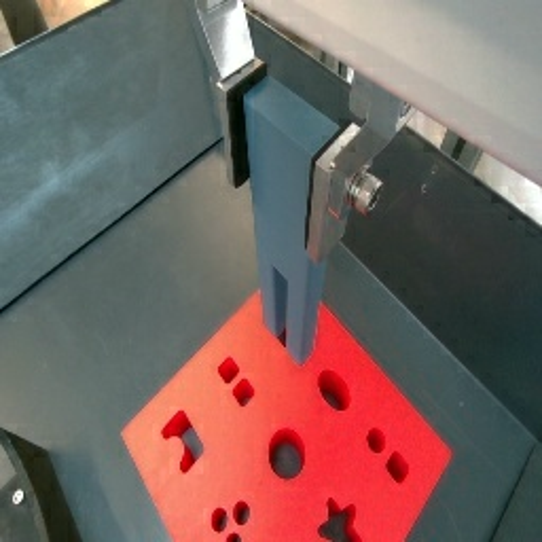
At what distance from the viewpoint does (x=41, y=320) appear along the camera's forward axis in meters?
0.43

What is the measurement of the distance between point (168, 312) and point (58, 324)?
145 mm

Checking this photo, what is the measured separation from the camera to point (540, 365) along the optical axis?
0.33m

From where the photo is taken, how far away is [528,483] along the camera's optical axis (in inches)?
13.16

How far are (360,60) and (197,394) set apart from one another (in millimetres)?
309

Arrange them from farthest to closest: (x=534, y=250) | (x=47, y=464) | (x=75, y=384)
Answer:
(x=75, y=384) → (x=47, y=464) → (x=534, y=250)

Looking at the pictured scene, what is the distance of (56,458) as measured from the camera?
0.36 metres

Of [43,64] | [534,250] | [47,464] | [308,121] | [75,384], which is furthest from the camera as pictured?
[43,64]

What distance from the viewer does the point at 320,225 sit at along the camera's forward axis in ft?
0.41

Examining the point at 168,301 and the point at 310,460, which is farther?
the point at 168,301

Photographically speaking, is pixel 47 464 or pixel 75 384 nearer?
pixel 47 464

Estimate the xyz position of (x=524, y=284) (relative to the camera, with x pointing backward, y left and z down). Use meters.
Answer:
(-0.307, -0.243, 0.010)

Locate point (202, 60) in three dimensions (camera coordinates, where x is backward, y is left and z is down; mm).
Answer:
(-560, 107, -269)

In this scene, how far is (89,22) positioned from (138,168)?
0.16 metres

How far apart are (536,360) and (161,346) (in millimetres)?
414

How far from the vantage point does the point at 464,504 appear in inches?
13.32

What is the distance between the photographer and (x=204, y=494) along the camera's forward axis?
30.3 centimetres

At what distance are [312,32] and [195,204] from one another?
0.45m

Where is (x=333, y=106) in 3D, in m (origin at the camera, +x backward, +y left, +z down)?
(-0.389, -0.081, -0.145)

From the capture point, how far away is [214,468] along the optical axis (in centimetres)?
31.2

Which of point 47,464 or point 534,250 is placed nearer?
point 534,250

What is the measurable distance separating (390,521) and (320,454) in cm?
7.2

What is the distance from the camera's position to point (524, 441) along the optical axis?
0.36 m
